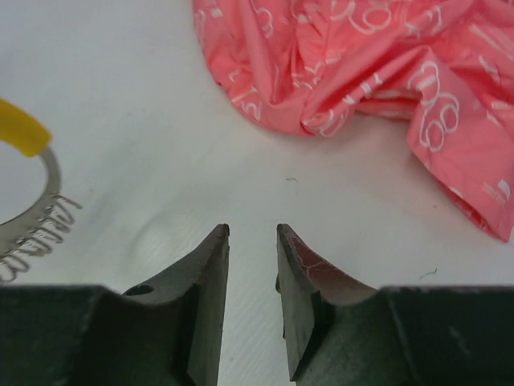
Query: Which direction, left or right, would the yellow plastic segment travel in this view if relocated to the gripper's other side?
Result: right
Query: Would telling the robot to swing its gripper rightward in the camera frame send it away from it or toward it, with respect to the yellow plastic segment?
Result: away from it
